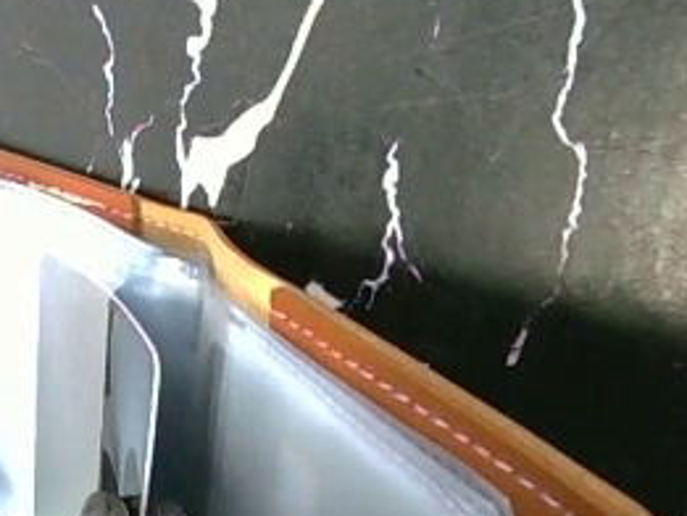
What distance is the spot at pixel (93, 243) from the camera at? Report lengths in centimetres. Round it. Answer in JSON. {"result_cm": 16}
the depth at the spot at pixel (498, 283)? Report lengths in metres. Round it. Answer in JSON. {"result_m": 0.12}
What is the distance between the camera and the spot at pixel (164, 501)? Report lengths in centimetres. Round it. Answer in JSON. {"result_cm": 14}
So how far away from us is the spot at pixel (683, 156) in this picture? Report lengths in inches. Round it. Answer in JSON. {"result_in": 4}
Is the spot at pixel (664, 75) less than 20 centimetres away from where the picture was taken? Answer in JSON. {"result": true}
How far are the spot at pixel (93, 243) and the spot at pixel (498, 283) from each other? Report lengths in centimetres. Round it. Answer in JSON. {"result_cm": 7}
